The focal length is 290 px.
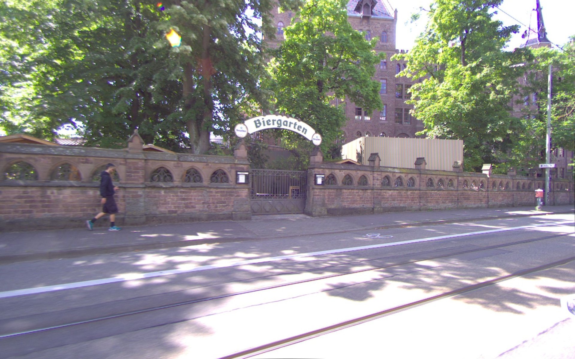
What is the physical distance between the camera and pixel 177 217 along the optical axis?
389 inches

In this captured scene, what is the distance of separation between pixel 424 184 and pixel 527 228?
6528 millimetres

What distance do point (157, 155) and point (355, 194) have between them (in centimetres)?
874

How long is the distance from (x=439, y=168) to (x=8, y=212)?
1889 cm

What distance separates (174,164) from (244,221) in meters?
2.99

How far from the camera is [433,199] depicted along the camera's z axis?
16930 mm

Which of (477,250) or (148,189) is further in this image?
(148,189)

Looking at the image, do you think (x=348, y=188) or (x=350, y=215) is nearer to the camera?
(x=350, y=215)

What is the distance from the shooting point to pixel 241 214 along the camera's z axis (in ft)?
35.7

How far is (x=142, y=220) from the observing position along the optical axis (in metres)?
9.26

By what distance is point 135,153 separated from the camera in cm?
920

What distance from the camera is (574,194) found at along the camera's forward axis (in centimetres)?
2804

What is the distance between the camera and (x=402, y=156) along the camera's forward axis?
20.5 m

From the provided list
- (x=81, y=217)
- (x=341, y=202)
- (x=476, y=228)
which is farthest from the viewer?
(x=341, y=202)

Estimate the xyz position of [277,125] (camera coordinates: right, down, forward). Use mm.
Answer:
(-481, -2209, 11959)

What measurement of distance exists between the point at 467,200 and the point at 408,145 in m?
5.01

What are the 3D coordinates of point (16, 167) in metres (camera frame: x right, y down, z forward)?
(-7.42, -0.37, 7.99)

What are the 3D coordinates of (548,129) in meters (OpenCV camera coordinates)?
(25.17, -4.88, 28.65)

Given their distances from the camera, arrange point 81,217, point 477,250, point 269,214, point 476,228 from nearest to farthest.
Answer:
point 477,250 → point 81,217 → point 476,228 → point 269,214

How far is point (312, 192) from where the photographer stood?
12.6 meters

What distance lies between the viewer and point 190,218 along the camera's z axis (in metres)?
10.1

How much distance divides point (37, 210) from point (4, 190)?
0.85 metres

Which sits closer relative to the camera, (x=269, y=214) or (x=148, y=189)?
(x=148, y=189)
